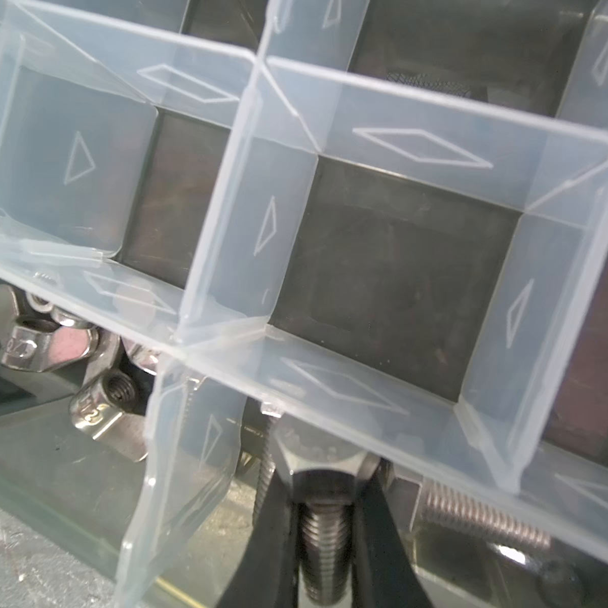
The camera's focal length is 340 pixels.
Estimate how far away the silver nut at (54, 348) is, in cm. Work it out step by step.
Physical size ≈ 3.3 cm
Endpoints: (7, 340), (89, 355)
Size in pixels = √((89 − 7)² + (355 − 340)²) = 83 px
Distance = focal length × physical size / size in pixels = 340 × 3.3 / 83 = 13.5 cm
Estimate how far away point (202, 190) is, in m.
0.138
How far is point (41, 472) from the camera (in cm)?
11.0
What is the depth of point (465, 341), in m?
0.116
